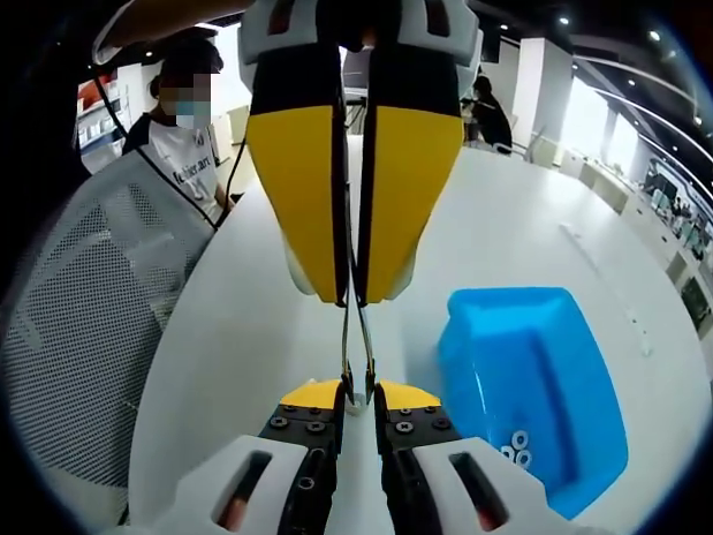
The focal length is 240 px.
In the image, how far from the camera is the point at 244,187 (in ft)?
6.825

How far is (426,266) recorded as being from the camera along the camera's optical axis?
241 mm

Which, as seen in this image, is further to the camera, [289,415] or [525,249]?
[525,249]

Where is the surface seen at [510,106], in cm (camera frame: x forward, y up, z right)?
(265.5, 257.8, 241.7)

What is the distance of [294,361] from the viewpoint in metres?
0.164

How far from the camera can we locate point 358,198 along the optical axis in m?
0.343

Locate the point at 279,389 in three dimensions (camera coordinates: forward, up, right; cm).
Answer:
(14.8, -8.3, -5.4)

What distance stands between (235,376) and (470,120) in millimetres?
2408

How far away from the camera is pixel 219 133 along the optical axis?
259.1 cm

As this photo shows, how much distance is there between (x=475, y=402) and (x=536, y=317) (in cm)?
11.1

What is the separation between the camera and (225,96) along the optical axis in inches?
108.10

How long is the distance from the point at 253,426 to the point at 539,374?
221 mm

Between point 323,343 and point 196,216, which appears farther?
point 196,216

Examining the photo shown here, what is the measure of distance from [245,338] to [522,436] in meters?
0.224

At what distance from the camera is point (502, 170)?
1.744 ft

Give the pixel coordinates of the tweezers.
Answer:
(366, 348)

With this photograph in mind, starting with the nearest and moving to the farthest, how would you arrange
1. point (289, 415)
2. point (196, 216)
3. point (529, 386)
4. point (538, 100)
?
point (289, 415) < point (529, 386) < point (196, 216) < point (538, 100)

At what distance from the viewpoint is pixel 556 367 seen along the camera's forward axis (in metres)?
0.141
